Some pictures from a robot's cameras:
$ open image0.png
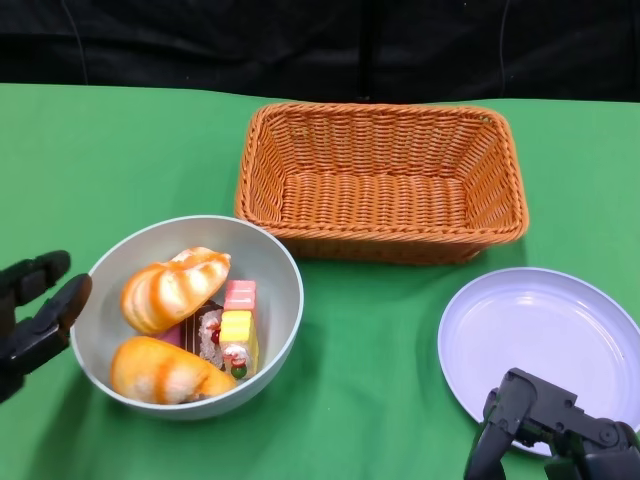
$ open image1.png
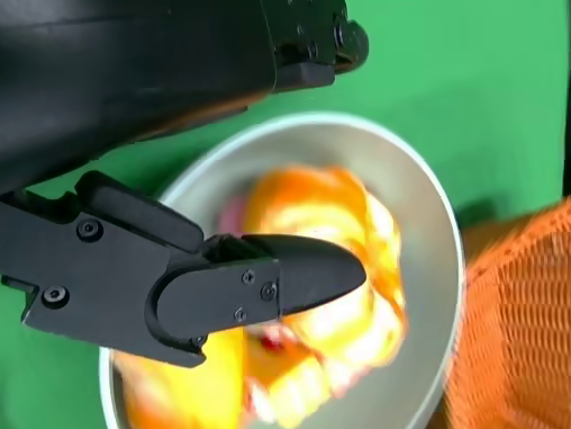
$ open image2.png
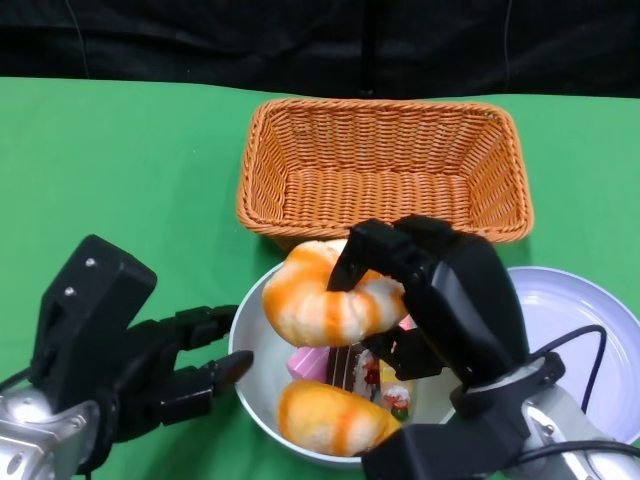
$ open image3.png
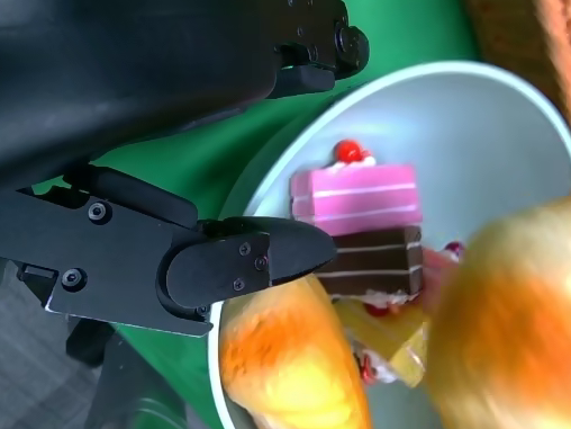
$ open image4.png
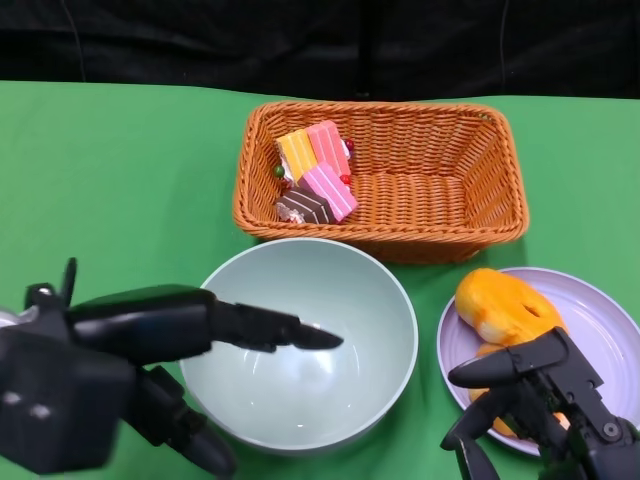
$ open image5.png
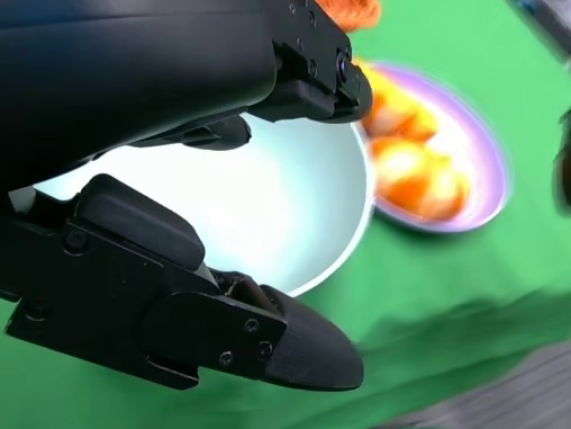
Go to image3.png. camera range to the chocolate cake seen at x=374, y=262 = 8.8in.
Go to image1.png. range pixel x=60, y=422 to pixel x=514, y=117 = 17.4in.
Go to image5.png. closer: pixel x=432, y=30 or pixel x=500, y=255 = Pixel x=500, y=255.
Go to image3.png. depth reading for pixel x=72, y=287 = 4.0in.
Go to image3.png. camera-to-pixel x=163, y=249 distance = 4.5in.
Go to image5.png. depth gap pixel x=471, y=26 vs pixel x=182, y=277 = 21.2in.
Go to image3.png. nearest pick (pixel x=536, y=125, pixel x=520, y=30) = Pixel x=536, y=125.
